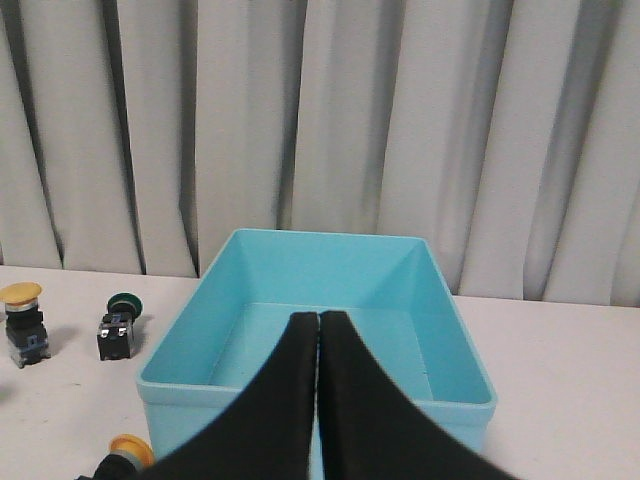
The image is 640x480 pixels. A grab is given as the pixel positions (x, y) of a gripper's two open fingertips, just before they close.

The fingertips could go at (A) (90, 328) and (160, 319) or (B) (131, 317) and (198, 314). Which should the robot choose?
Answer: A

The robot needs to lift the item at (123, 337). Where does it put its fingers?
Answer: [[91, 333], [151, 329]]

